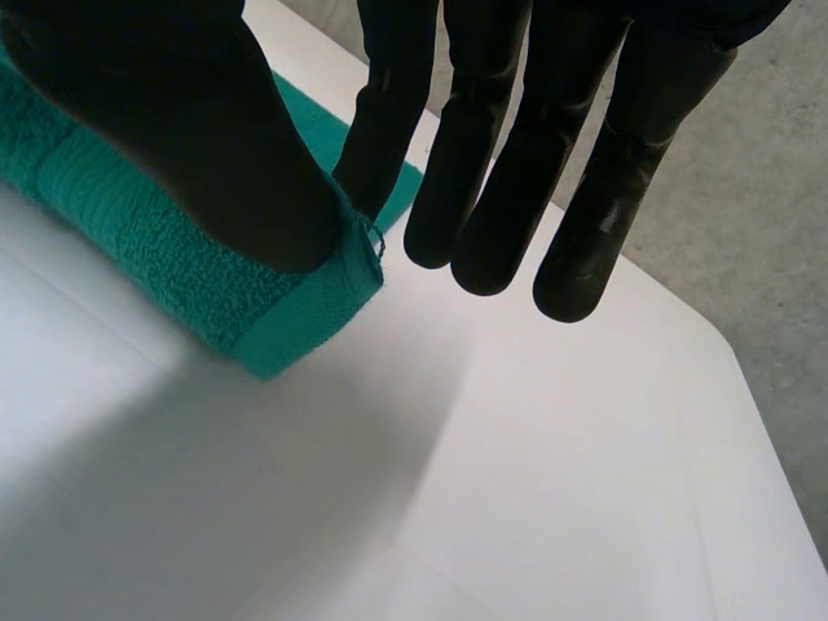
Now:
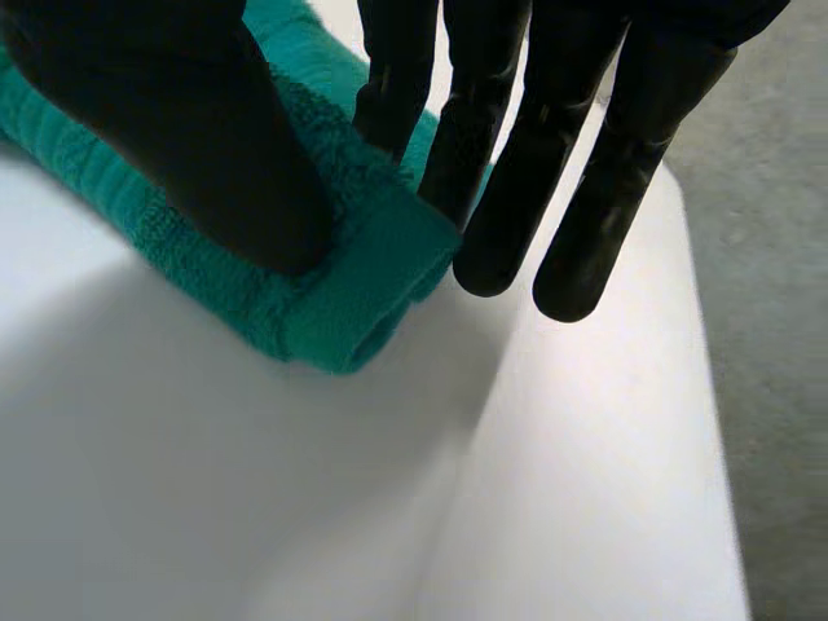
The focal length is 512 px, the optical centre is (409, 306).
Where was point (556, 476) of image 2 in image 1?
out of view
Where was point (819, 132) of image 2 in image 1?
out of view
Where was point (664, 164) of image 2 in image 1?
[712, 324]
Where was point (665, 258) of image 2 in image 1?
[760, 461]
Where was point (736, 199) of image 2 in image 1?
[782, 352]
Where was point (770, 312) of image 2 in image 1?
[824, 447]
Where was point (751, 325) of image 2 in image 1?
[806, 459]
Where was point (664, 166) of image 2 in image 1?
[713, 326]
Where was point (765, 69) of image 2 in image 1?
[797, 249]
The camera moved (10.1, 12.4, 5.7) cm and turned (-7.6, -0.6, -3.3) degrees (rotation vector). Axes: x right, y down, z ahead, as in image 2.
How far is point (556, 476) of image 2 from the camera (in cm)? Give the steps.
In image 1: out of view, so can't triangulate
Depth by eye ≈ 18.4 cm
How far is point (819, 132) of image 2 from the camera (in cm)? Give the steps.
In image 1: out of view, so can't triangulate
Depth by eye ≈ 52.0 cm
